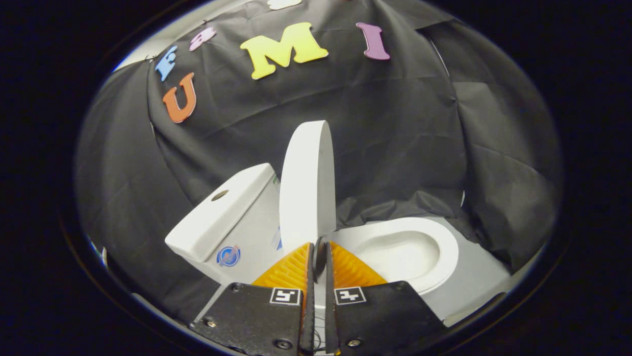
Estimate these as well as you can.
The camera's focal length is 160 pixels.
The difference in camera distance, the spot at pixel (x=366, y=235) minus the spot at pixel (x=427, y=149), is -33.9 cm.
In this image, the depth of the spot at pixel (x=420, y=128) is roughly 77.1 cm.
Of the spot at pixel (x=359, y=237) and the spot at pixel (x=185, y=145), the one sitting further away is the spot at pixel (x=185, y=145).
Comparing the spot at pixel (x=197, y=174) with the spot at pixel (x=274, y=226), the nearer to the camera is the spot at pixel (x=274, y=226).
